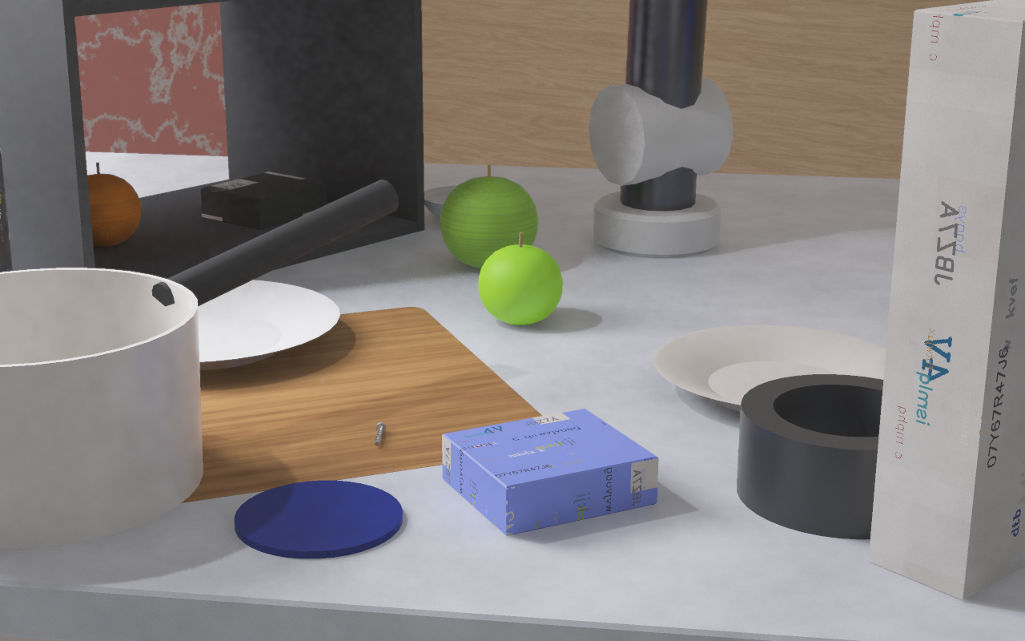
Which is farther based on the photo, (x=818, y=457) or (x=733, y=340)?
(x=733, y=340)

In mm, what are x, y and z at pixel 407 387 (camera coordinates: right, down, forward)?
(-66, 42, 973)

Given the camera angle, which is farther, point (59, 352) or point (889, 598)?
point (59, 352)

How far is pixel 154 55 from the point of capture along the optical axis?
4065 millimetres

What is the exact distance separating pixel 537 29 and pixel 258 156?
8.442ft

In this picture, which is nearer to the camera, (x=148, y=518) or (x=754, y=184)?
(x=148, y=518)

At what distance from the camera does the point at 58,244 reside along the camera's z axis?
1.11m

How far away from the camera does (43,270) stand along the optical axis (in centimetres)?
87.9

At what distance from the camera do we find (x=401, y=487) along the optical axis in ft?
2.71

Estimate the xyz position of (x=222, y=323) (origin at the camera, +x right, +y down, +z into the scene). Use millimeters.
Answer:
(-203, 2, 1083)

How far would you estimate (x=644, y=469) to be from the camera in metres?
0.80

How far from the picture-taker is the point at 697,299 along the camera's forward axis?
1.16 metres

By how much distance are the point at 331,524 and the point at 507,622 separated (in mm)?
125

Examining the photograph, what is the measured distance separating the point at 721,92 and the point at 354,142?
32.8 cm

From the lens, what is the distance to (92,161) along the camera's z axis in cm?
161.7

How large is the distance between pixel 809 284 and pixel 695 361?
24.0cm

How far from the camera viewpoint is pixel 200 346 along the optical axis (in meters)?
1.03
